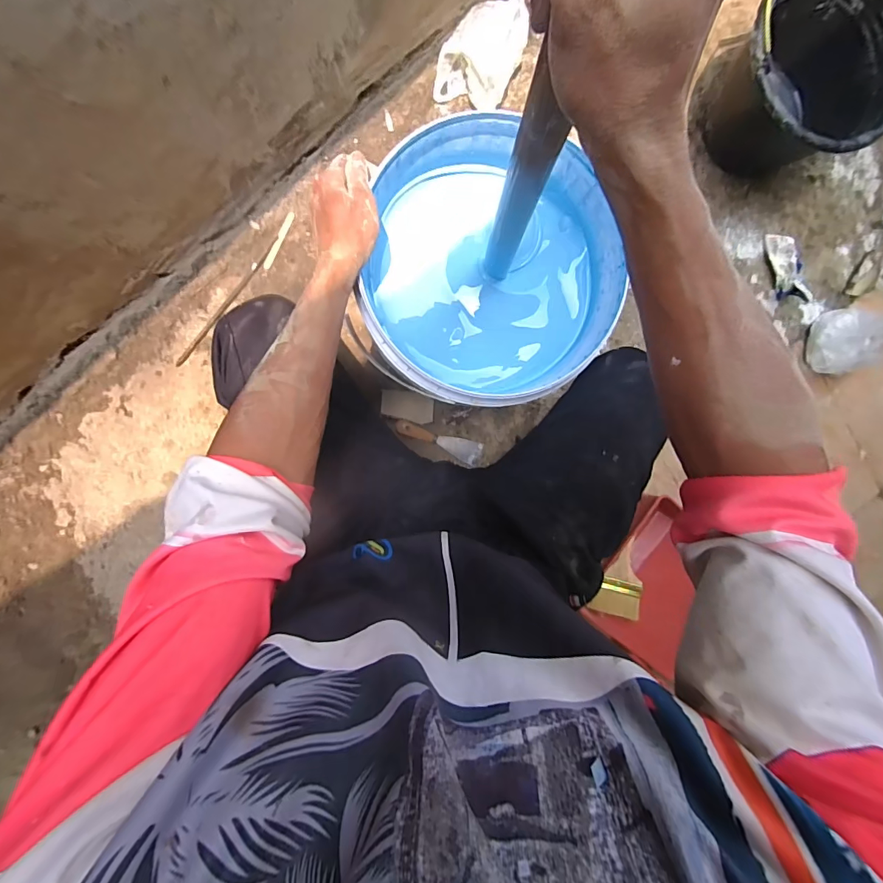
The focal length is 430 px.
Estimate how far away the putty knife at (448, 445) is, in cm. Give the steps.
Opposite edges: (395, 429), (482, 455)
Real size parallel to the image plane: about 17.6 cm
Apparent size = sqrt((482 - 395)^2 + (455 - 429)^2) = 91 px
Distance from the camera = focal length * real size / apparent size = 430 * 17.6 / 91 = 83.2 cm
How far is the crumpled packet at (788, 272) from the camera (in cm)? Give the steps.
Opposite edges: (783, 235), (805, 303)
Real size parallel to the image plane: about 14.6 cm
Apparent size = sqrt((805 - 783)^2 + (303 - 235)^2) = 71 px
Distance from the camera = focal length * real size / apparent size = 430 * 14.6 / 71 = 88.4 cm
